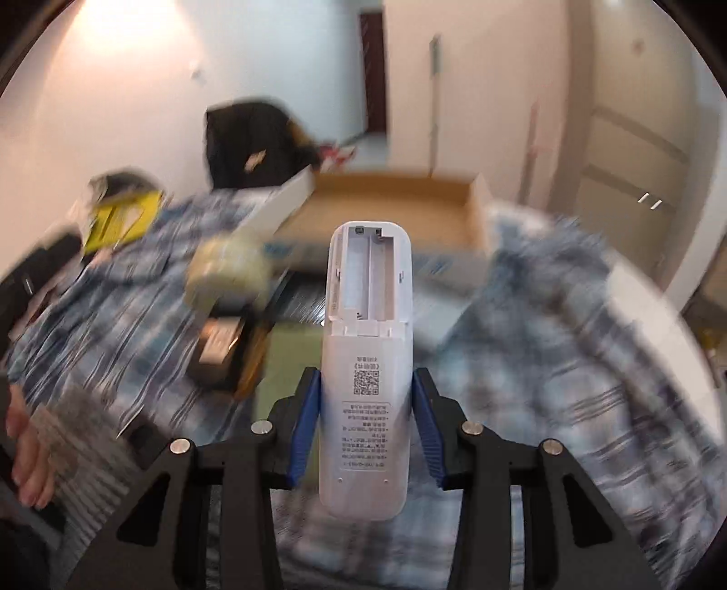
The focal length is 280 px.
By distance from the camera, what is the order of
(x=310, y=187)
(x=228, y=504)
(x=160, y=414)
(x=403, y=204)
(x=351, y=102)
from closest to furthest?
1. (x=228, y=504)
2. (x=160, y=414)
3. (x=403, y=204)
4. (x=310, y=187)
5. (x=351, y=102)

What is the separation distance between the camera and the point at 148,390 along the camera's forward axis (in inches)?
7.06

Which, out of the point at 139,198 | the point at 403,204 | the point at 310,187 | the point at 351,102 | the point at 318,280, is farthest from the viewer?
the point at 351,102

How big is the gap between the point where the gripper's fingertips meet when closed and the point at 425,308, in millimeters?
95

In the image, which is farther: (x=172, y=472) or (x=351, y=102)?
(x=351, y=102)

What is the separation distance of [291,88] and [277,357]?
2.945 m

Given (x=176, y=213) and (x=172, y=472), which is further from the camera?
(x=176, y=213)

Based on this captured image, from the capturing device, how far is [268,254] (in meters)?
0.262

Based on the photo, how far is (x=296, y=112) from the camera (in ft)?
7.494

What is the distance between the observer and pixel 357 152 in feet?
10.084

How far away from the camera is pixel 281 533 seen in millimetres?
112

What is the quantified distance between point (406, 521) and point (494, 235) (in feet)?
0.738

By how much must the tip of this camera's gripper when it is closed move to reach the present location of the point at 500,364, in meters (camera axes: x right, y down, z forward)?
(0.100, 0.008, 0.054)

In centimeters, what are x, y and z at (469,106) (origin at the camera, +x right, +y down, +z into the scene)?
(54.7, -100.7, 108.8)

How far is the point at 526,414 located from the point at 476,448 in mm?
114

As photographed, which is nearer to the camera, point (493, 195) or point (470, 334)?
point (470, 334)

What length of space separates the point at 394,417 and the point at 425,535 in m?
0.085

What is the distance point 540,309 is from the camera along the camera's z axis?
218 mm

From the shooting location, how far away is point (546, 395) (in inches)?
6.36

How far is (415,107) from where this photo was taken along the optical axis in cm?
120.8

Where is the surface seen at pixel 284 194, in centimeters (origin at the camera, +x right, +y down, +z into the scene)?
(-9.8, -13.7, 32.4)

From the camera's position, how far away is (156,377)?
188 millimetres

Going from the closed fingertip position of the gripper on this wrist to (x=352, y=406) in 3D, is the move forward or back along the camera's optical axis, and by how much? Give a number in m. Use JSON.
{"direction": "back", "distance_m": 0.025}

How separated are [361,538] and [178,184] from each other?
6.721ft

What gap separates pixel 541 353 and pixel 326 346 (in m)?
0.174

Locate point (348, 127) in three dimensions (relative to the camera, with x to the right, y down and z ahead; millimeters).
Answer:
(-197, -2433, 3304)

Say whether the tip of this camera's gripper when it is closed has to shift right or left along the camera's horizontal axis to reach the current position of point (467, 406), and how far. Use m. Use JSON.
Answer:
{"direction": "right", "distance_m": 0.068}
